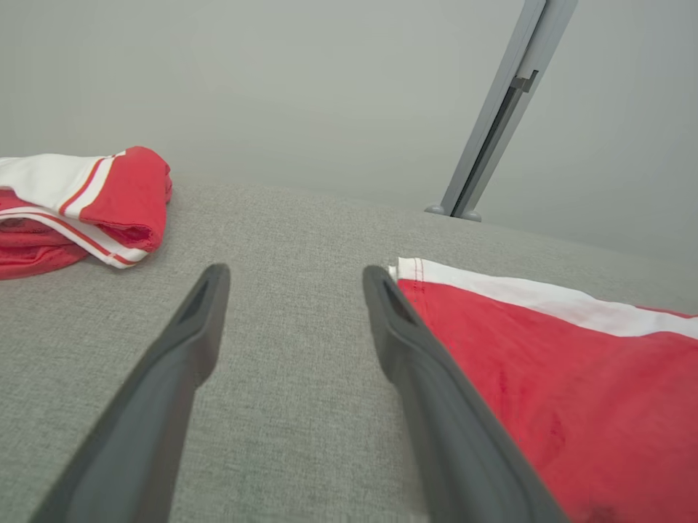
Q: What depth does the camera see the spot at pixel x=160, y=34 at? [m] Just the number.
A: 0.519
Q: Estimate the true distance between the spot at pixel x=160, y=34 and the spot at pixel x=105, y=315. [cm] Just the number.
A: 53.2
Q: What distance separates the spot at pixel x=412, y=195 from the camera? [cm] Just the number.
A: 69.8
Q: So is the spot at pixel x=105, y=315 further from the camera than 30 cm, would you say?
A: No.
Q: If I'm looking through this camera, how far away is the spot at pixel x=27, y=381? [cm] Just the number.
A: 15.9
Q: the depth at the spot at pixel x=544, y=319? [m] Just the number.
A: 0.257
